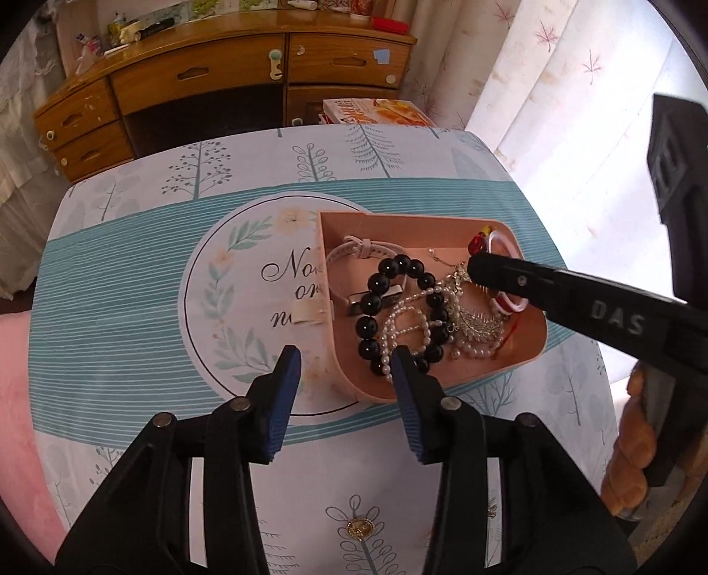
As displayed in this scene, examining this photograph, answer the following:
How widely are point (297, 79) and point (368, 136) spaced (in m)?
0.46

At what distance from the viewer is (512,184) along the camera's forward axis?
329mm

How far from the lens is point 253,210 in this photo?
238mm

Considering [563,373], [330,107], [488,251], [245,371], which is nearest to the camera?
[488,251]

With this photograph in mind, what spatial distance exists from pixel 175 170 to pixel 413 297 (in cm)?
29.1

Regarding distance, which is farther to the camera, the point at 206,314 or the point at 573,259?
the point at 573,259

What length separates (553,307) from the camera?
7.7 centimetres

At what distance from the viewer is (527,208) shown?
0.31 m

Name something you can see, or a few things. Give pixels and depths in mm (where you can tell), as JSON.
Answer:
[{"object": "pale pink watch strap", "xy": [354, 252], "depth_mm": 223}, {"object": "table", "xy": [133, 288], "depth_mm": 185}, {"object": "black glossy bead bracelet", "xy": [390, 310]}, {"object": "pink rectangular plastic tray", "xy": [509, 354], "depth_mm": 204}, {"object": "silver leaf-shaped brooch", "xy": [478, 319], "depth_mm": 209}, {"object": "white pearl strand", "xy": [407, 323]}]

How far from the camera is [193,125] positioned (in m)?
0.60

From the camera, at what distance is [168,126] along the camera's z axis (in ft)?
1.88

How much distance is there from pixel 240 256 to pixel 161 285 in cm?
7.5

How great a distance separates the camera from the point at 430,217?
0.20 m

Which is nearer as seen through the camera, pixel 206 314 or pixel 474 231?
pixel 206 314

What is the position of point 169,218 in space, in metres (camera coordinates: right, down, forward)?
(-0.174, -0.058, 0.222)

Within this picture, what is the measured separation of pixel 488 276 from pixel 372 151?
238 mm

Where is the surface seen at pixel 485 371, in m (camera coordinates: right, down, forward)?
(0.115, 0.078, 0.196)

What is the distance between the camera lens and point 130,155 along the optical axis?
584 millimetres
